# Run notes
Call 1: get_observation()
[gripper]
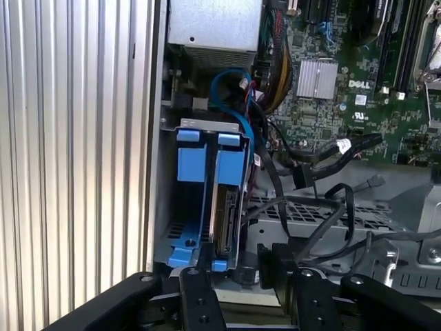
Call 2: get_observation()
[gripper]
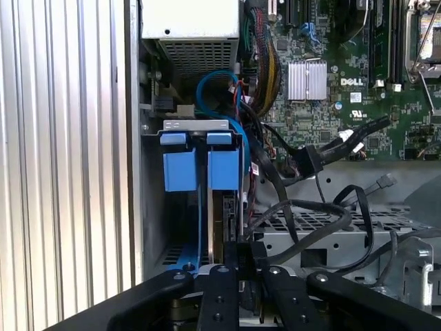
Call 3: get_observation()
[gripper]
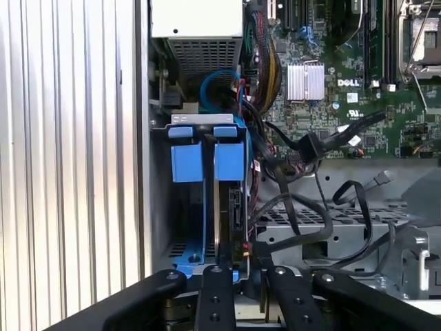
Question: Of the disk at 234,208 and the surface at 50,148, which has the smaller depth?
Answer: disk at 234,208

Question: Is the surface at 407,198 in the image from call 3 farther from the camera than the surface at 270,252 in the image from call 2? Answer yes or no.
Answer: yes

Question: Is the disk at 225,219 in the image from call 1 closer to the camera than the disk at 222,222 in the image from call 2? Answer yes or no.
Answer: no

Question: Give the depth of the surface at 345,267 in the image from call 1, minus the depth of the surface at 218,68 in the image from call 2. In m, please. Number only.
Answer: 0.052

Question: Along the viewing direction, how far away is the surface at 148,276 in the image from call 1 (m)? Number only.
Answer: 0.107

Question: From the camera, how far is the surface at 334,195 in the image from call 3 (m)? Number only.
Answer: 0.314

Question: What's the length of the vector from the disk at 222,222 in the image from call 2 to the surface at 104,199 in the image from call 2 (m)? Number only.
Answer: 0.216

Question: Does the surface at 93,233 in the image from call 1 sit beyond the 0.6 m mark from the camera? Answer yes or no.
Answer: no

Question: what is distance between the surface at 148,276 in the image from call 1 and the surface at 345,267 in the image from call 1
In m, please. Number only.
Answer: 0.241

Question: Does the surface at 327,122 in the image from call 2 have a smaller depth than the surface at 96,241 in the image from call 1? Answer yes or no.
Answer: yes

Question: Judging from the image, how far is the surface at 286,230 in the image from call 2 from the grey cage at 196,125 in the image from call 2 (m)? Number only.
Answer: 0.135

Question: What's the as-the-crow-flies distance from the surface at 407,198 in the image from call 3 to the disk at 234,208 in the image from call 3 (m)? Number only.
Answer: 0.217

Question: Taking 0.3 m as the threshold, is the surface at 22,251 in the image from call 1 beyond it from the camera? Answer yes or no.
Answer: yes

